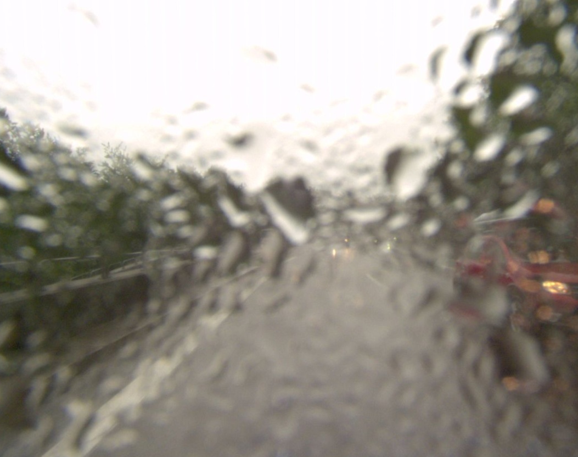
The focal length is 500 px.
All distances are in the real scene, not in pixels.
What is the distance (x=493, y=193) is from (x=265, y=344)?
19.4 m

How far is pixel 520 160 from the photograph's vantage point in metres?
21.3

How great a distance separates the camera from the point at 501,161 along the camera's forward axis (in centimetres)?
2399

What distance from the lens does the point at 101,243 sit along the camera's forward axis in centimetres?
3327

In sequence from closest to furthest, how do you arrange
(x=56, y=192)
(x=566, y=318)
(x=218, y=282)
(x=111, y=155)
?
(x=566, y=318) < (x=218, y=282) < (x=56, y=192) < (x=111, y=155)

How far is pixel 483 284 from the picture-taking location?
8644 mm

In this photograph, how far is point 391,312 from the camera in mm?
10379

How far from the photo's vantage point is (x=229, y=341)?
805 cm

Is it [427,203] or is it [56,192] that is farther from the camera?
[427,203]

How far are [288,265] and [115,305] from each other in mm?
20115

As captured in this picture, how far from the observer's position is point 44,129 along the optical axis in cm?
4640

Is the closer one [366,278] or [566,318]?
[566,318]

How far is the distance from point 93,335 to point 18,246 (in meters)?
22.5

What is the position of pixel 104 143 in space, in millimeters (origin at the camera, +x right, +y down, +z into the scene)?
(-23157, -10573, 63742)

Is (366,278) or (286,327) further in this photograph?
(366,278)

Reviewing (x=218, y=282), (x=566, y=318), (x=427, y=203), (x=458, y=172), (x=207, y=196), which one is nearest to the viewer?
(x=566, y=318)

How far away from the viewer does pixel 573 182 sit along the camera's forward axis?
16050mm

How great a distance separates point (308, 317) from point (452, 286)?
9.65 ft

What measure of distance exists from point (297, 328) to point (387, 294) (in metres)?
5.19

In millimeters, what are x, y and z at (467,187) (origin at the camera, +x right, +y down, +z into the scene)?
(10546, -2419, 29246)

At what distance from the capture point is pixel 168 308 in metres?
10.9

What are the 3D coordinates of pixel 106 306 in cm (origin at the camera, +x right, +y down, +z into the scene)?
(-301, 129, 833)

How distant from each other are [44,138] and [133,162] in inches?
834
